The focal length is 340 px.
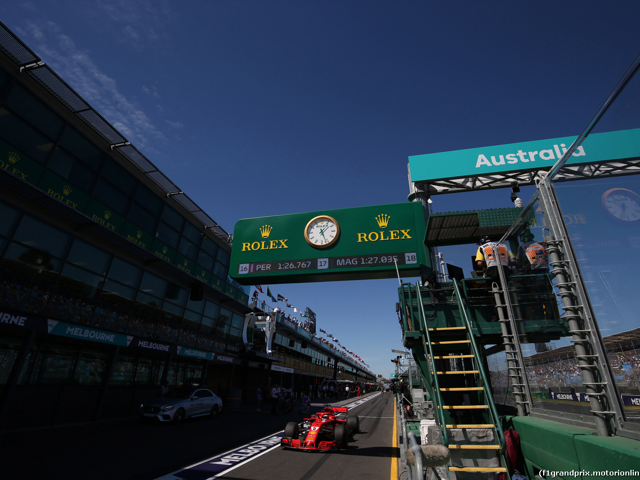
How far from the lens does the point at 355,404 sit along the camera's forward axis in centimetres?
3087

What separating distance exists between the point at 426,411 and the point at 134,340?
42.6 ft

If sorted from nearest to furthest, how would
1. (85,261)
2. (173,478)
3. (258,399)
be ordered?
(173,478)
(85,261)
(258,399)

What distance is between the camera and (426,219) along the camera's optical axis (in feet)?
32.9

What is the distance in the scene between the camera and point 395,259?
28.5ft

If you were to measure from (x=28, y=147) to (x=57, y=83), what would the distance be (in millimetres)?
2699

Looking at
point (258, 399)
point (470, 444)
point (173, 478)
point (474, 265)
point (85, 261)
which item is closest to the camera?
point (470, 444)

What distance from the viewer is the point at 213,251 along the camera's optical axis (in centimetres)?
2411

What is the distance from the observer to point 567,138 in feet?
42.6

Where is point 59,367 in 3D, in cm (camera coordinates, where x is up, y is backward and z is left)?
(-520, -1341, 1057)

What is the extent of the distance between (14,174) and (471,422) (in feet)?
51.3

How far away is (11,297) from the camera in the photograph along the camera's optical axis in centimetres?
1145

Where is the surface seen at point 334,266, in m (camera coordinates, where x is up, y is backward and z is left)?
(-0.72, -9.14, -0.38)

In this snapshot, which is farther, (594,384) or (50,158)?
(50,158)

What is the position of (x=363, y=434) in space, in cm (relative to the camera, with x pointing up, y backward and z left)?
(-804, -1391, -179)

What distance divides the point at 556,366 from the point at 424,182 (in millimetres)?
9535

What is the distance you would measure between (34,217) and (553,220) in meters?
16.2

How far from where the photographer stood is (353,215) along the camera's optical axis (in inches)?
379

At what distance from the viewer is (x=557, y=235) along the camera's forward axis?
3.77 metres

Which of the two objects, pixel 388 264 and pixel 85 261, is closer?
pixel 388 264

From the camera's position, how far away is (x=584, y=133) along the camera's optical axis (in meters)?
3.26

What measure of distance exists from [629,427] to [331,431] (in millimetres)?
9041

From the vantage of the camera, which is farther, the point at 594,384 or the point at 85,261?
the point at 85,261
